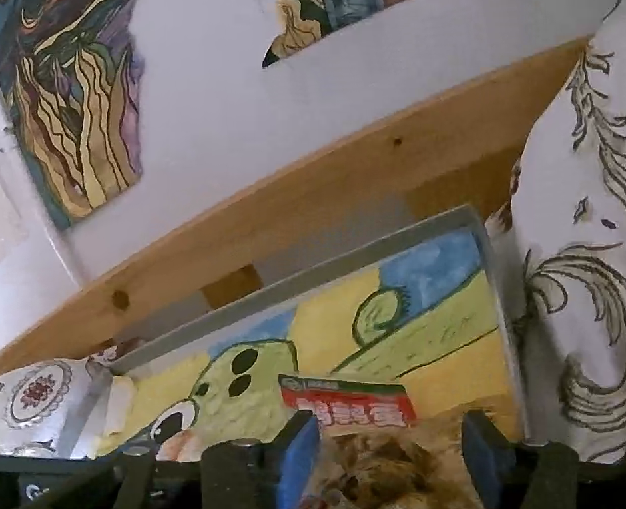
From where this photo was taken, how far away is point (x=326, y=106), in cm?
About 41.5 cm from the camera.
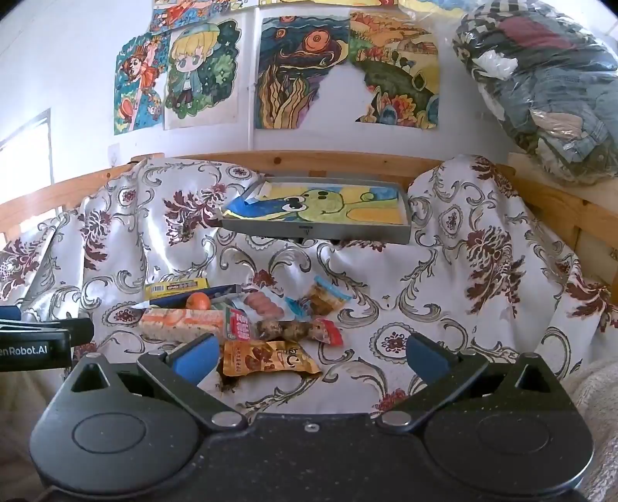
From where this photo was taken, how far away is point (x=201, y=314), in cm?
About 33.7 cm from the camera.
